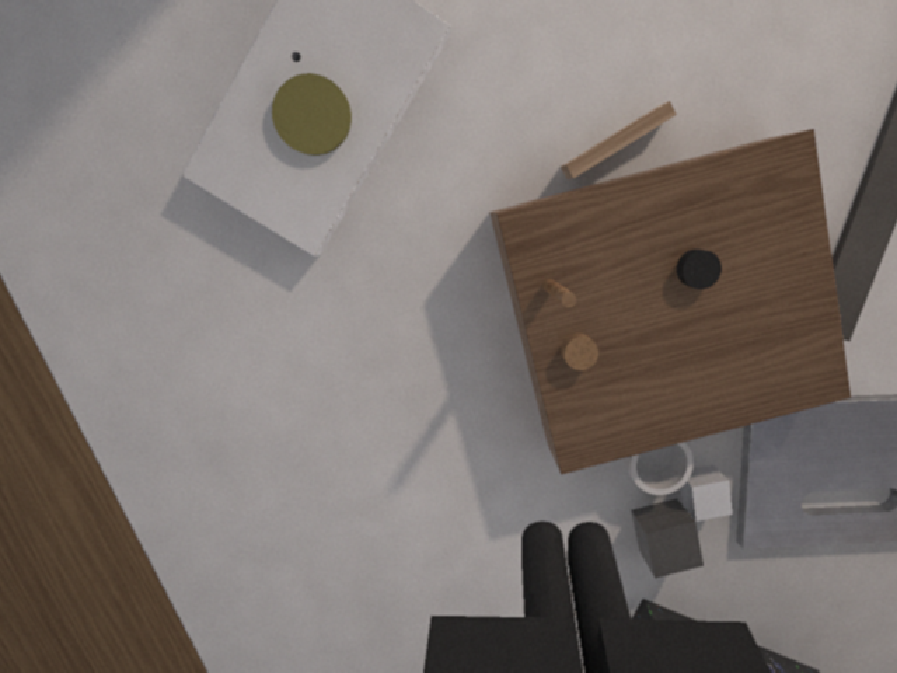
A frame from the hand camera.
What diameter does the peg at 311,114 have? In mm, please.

44

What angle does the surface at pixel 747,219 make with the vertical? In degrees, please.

90

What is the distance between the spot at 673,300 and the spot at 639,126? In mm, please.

106

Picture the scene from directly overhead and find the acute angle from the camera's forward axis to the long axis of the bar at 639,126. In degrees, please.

62

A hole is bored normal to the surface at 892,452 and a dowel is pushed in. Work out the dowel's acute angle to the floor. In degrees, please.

90

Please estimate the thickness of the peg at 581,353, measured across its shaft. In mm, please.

20

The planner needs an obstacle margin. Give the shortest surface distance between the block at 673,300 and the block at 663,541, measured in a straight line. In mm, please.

64

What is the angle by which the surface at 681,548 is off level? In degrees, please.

0

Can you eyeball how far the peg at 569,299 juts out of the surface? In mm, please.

58

